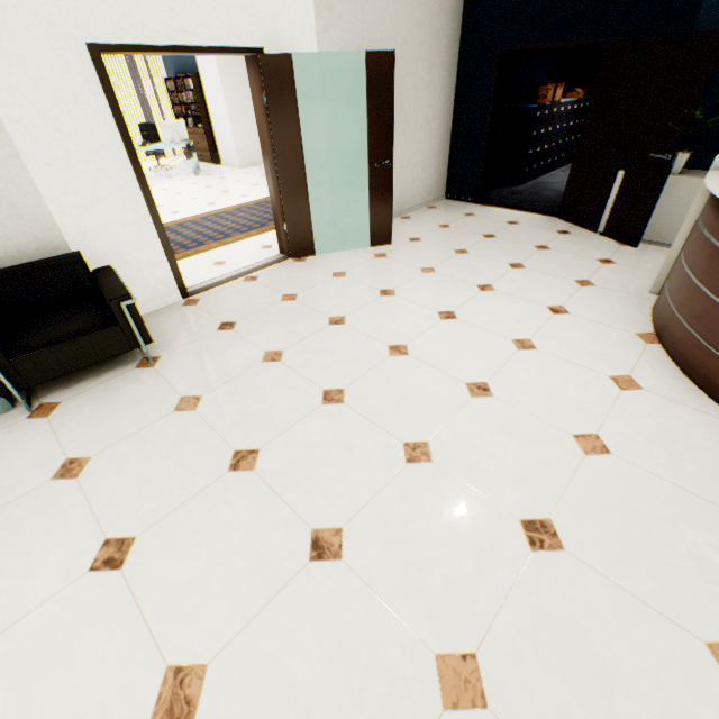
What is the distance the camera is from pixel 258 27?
136 inches

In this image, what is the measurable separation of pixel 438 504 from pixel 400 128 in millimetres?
5393

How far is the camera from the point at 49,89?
2637 millimetres

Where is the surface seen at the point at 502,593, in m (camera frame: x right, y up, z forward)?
(0.63, -1.03, 1.58)

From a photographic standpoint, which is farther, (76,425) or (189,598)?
(76,425)

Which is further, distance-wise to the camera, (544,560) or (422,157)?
(422,157)

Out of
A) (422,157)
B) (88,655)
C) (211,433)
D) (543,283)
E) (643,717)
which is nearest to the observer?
(643,717)

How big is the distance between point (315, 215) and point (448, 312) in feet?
8.08

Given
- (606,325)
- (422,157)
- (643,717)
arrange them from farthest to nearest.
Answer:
(422,157) → (606,325) → (643,717)

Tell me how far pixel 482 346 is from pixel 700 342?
1.45m

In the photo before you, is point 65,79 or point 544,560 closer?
point 544,560

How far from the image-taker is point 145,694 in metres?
1.36

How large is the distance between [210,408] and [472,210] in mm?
5505

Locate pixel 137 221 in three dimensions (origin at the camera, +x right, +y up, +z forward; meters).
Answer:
(-2.08, 1.29, 3.37)

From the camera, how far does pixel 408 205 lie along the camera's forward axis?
20.2 feet

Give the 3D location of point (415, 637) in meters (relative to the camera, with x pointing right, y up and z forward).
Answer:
(0.23, -1.13, 1.47)

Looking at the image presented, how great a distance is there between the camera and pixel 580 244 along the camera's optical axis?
4754mm

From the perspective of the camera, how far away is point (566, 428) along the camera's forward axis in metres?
2.30

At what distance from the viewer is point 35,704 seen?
1.35 metres

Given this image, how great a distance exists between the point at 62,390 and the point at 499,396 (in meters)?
3.32

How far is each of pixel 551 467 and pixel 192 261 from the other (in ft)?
15.6

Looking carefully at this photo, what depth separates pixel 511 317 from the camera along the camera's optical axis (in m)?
3.38

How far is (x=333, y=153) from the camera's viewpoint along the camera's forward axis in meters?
4.63
